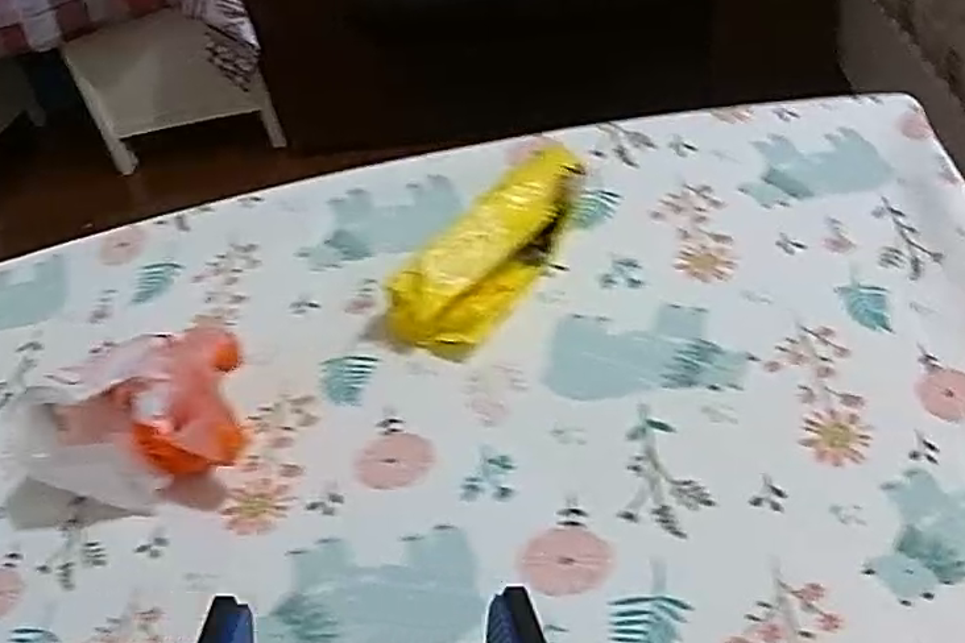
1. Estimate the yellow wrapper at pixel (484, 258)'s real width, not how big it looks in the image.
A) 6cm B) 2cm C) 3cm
C
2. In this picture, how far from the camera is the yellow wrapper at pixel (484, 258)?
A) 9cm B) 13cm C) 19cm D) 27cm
D
